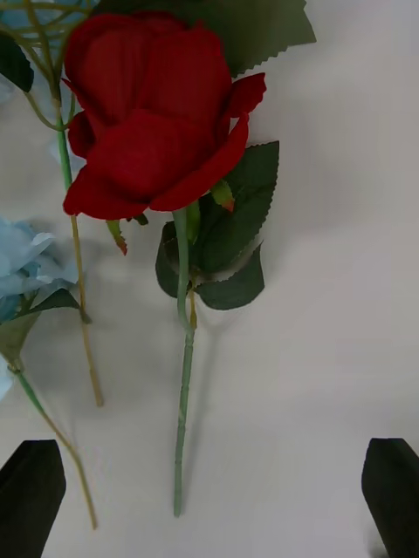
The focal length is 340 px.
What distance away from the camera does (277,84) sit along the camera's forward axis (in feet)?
0.52

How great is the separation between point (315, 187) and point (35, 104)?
17.7 cm

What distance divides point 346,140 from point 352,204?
1.13 inches

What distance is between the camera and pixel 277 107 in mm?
161

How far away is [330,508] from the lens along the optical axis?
0.695 feet

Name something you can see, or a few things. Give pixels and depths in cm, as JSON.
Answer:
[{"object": "red rose", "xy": [148, 114], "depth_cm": 11.5}]

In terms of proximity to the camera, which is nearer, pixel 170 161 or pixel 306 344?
pixel 170 161

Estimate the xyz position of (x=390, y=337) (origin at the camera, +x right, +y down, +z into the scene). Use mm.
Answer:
(92, 29, 170)

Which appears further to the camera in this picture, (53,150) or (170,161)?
(53,150)

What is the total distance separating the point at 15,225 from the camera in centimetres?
23.9

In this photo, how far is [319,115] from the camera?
15.5 cm

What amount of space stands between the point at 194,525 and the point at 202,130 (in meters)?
0.28

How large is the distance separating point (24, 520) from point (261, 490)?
190 mm

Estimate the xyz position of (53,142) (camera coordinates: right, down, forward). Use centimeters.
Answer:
(-9.6, -8.8, 21.6)

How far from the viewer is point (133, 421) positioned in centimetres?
25.8

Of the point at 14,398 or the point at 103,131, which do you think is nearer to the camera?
the point at 103,131

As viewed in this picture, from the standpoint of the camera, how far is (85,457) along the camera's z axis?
0.29 metres

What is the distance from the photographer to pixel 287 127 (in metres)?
0.16
